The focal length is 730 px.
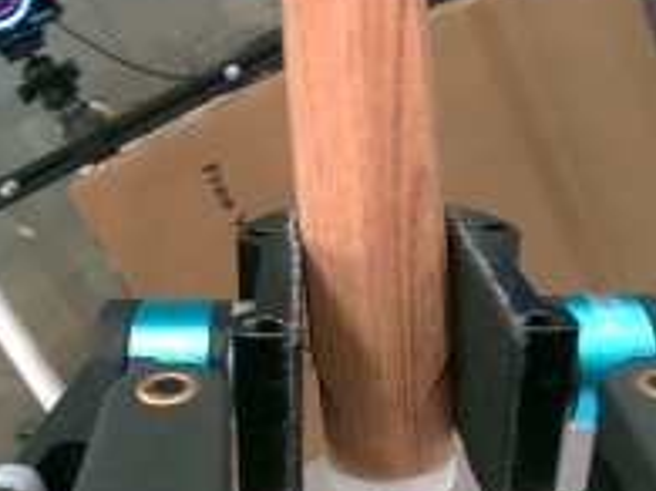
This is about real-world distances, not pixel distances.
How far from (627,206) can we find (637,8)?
1.561ft

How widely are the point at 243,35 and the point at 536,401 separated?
2.501 meters

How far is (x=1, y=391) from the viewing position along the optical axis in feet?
8.347

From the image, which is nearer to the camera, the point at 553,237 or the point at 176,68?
the point at 553,237

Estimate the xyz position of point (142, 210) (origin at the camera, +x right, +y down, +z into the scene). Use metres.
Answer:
(-0.433, -0.082, 1.692)

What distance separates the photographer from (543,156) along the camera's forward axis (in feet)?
5.817

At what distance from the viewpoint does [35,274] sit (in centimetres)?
248.2

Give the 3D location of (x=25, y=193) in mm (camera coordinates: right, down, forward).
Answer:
(-417, -71, 987)

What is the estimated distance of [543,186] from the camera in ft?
5.873

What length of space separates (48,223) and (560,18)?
172.7 centimetres

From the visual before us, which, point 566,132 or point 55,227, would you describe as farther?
point 55,227

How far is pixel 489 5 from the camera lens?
1.692 m

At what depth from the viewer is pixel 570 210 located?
5.961 ft

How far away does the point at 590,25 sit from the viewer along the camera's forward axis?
1.742 meters

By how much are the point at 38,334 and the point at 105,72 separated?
946 mm

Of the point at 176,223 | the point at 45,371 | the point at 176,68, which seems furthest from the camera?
the point at 176,68

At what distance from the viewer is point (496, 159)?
69.17 inches
